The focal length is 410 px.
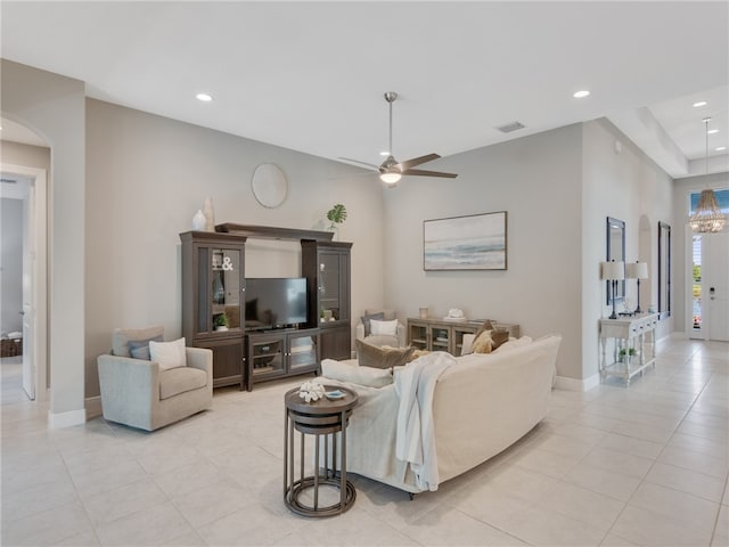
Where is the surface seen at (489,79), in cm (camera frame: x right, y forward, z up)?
(115, 382, 180)

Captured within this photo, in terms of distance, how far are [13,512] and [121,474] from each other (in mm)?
598

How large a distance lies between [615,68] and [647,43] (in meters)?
0.41

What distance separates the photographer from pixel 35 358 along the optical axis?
15.4 feet

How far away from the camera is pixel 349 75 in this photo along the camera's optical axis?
376cm

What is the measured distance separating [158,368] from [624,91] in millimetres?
5201

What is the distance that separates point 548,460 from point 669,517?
0.83 metres

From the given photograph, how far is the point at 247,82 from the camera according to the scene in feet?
12.8

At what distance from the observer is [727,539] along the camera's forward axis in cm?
221

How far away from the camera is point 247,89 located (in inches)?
159

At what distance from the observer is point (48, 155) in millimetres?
4957

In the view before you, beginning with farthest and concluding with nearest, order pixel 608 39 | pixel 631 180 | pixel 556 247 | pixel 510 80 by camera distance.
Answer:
pixel 631 180
pixel 556 247
pixel 510 80
pixel 608 39

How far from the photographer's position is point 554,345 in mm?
3750

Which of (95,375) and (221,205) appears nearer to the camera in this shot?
(95,375)

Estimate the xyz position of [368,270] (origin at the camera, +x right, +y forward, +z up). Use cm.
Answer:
(7, 717, 5)

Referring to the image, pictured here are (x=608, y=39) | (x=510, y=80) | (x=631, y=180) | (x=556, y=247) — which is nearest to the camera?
(x=608, y=39)

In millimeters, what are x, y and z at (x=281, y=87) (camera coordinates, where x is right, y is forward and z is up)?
(-799, 3994, 1801)

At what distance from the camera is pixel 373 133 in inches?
208

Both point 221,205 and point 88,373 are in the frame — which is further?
point 221,205

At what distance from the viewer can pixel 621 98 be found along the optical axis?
428 cm

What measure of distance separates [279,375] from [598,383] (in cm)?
412

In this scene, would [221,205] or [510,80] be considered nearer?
[510,80]

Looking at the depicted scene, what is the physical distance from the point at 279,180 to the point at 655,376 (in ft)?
19.4
